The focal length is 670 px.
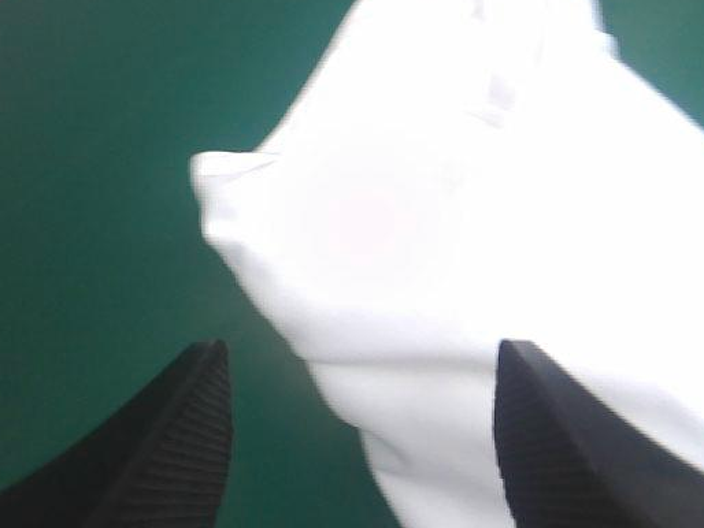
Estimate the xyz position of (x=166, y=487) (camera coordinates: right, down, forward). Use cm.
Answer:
(-2.4, 2.9, 9.0)

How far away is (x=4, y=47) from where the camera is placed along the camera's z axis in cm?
45.4

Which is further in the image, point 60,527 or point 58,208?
point 58,208

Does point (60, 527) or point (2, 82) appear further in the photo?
point (2, 82)

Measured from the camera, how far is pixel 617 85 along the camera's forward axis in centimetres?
24.8

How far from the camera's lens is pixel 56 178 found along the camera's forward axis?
0.386m

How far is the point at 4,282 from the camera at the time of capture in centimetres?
37.6

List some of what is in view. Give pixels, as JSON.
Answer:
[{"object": "T-shirt", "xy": [462, 215]}]

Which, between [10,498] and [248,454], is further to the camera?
[248,454]

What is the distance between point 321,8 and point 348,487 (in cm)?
23.0

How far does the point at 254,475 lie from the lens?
0.276 metres

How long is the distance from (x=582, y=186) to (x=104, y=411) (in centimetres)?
23.1

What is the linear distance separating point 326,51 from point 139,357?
0.564 feet

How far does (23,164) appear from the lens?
1.323 feet

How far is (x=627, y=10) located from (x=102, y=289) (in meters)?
0.274

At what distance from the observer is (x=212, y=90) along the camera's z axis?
355mm

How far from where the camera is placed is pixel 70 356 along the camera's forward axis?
0.338 m

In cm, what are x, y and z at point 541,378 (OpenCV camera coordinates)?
(2.8, 1.7, 10.3)
